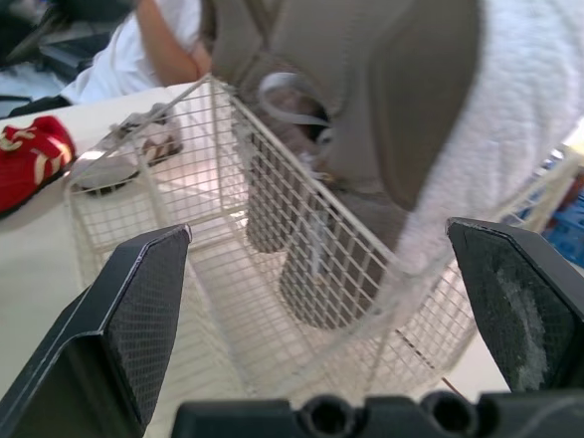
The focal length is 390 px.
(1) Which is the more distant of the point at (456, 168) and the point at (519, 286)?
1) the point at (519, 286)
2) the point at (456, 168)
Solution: 2) the point at (456, 168)
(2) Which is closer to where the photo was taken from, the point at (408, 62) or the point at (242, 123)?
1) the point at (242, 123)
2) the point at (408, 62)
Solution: 2) the point at (408, 62)
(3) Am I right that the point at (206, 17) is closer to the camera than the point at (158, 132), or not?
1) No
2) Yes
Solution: 2) Yes
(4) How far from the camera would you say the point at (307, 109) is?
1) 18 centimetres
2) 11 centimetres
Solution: 1) 18 centimetres
